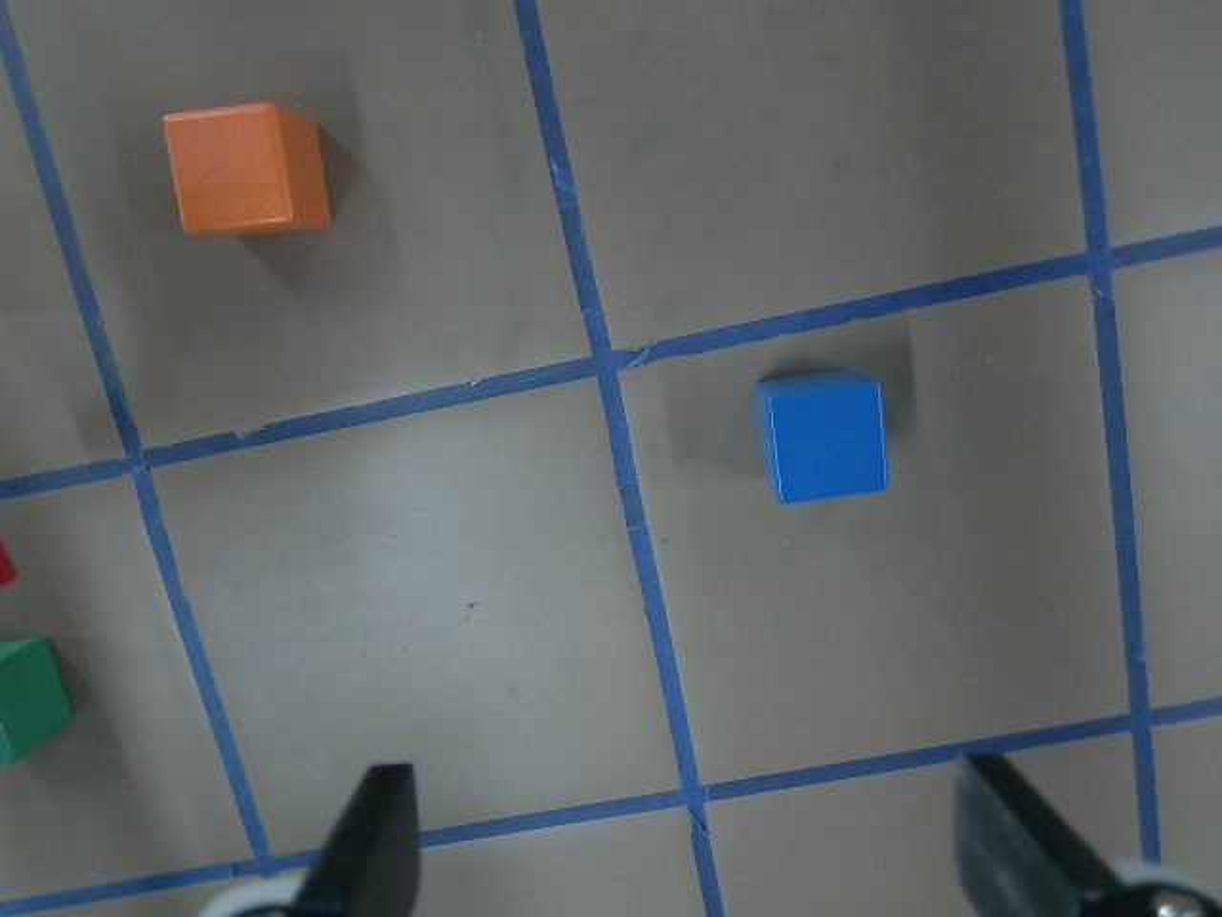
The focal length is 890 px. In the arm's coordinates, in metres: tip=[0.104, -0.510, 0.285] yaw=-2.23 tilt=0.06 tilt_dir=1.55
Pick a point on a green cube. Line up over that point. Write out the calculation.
Green cube: pixel (35, 707)
Where the gripper would land: (666, 491)
Error right in the image: about -0.329 m
Error up in the image: about -0.107 m
Image right, in the arm's axes = (cos(yaw), sin(yaw)) = (cos(-2.23), sin(-2.23)) = (-0.612, -0.790)
Image up, in the arm's axes = (-sin(yaw), cos(yaw)) = (0.790, -0.612)
Move = error right * image right + error up * image up = -0.329 * (-0.612, -0.790) + (-0.107) * (0.790, -0.612) = (0.117, 0.325) m
Target = tip + move = (0.104, -0.510) + (0.117, 0.325) = (0.221, -0.185) m
Distance to move = sqrt(0.117^2 + 0.325^2) = 0.345 m
Lined up to begin with (within 0.02 m)? 0.345 >= 0.02, so no
